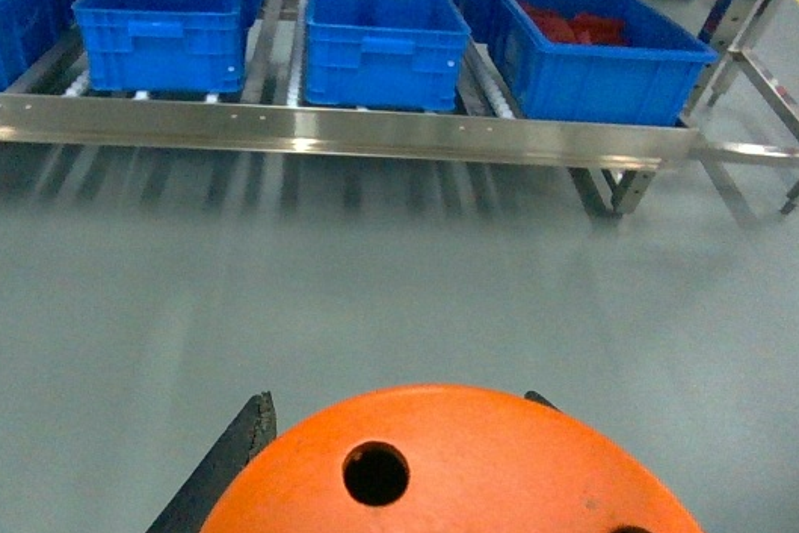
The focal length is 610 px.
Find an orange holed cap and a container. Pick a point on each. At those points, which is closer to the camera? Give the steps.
Orange holed cap: at (420, 518), depth ≈ 7.2 cm
Container: at (397, 50), depth ≈ 119.9 cm
Depths: 7.2 < 119.9
Closer: orange holed cap
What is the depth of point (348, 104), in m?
1.331
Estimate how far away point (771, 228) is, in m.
1.629
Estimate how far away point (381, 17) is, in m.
1.555
